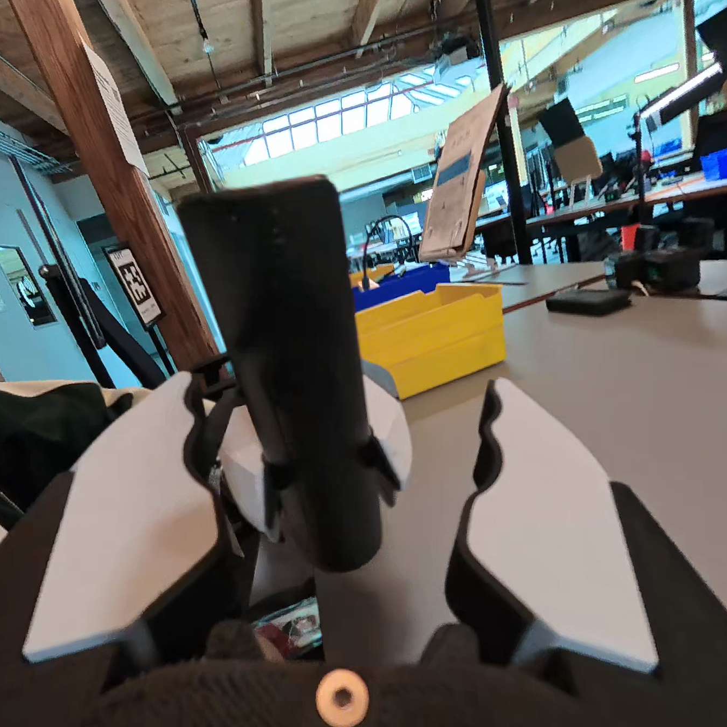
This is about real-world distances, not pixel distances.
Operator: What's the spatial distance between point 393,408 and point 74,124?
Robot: Somewhere around 203.9 cm.
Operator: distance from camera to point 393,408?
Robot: I'd say 20.5 cm.
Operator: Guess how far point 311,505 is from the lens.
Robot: About 17.6 cm from the camera.
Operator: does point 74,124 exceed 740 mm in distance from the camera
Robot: Yes.
